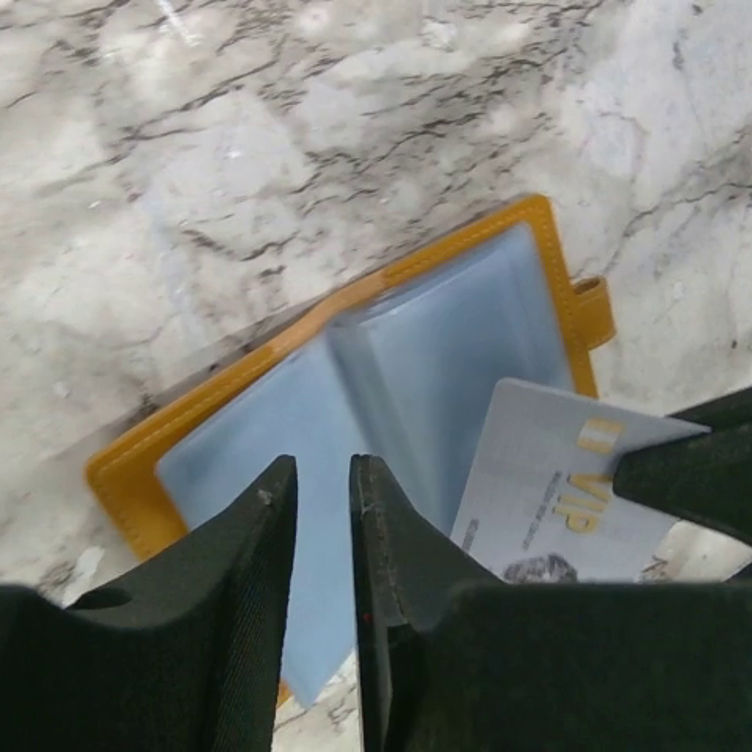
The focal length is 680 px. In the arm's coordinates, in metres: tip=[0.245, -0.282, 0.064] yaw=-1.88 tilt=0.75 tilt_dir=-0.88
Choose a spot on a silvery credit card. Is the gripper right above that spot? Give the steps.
Silvery credit card: pixel (547, 525)
Spot straight below the gripper: (254, 412)
Error right in the image ~ 0.070 m
Error up in the image ~ -0.031 m
Image right, in the arm's axes = (cos(yaw), sin(yaw)) = (cos(-1.88), sin(-1.88)) = (-0.304, -0.953)
Image up, in the arm's axes = (-sin(yaw), cos(yaw)) = (0.953, -0.304)
Move = error right * image right + error up * image up = 0.070 * (-0.304, -0.953) + (-0.031) * (0.953, -0.304) = (-0.051, -0.057) m
New position = tip + move = (0.245, -0.282) + (-0.051, -0.057) = (0.194, -0.339) m
Length of the move = sqrt((-0.051)**2 + (-0.057)**2) = 0.076 m
Lined up (within 0.02 m)? 0.076 >= 0.02, so no
